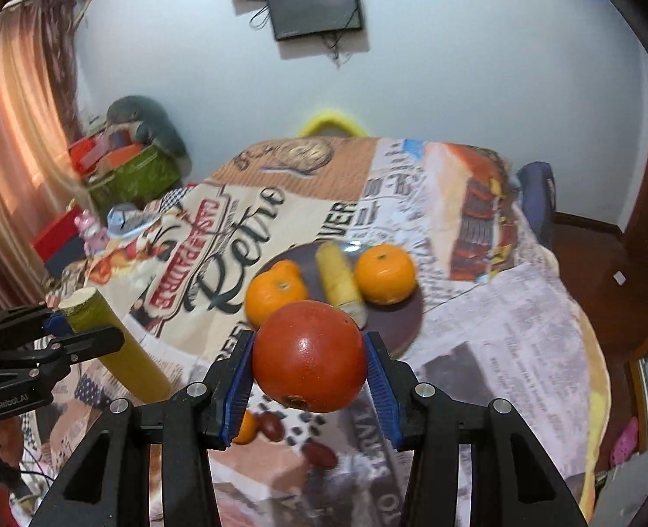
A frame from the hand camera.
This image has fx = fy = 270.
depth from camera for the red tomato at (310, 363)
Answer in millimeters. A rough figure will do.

89 mm

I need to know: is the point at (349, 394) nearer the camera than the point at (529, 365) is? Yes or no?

yes

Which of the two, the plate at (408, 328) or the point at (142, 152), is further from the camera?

the point at (142, 152)

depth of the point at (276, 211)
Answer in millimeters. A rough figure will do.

444 mm

